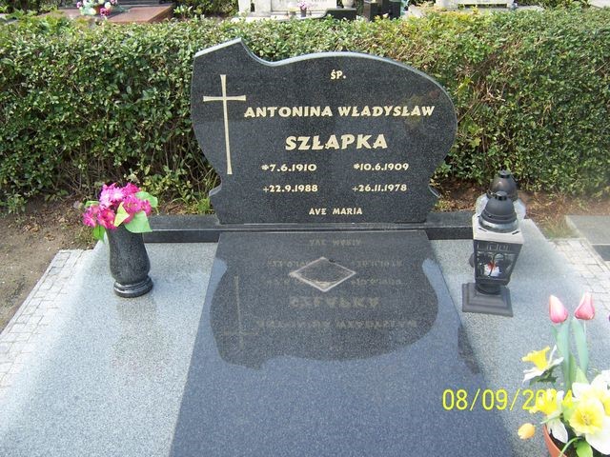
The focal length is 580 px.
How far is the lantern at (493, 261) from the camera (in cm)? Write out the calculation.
Opposite edges: (503, 190), (485, 314)
Actual span ≈ 38.3 cm
Apparent span = sqrt((503 - 485)^2 + (314 - 190)^2) = 125 px
Depth = focal length * actual span / apparent span = 580 * 38.3 / 125 = 177.7 cm
